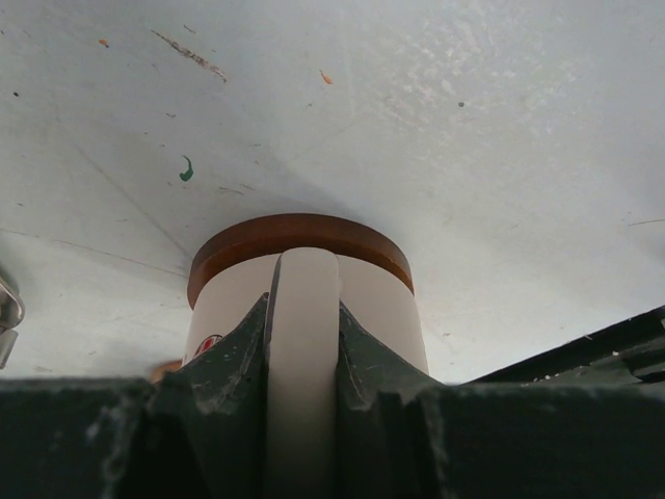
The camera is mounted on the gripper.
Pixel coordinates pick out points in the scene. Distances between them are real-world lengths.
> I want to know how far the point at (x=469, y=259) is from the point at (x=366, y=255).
Straight line: 5.6 cm.
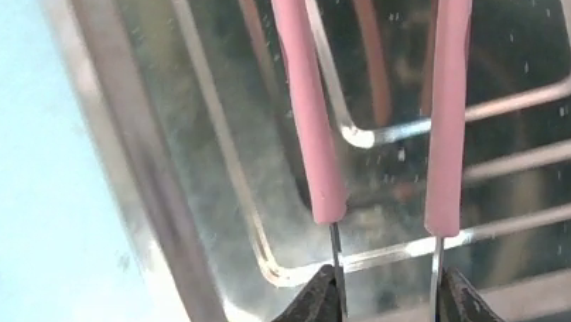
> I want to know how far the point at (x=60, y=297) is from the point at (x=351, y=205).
Straight line: 12.5 cm.
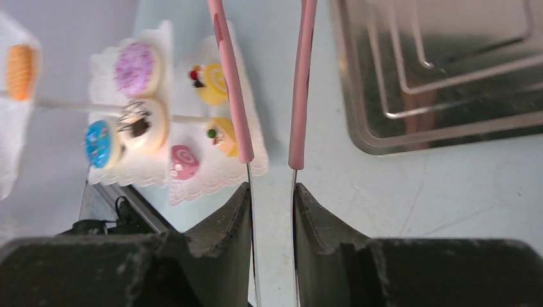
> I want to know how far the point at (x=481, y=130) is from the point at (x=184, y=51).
Straight line: 48.0 cm.
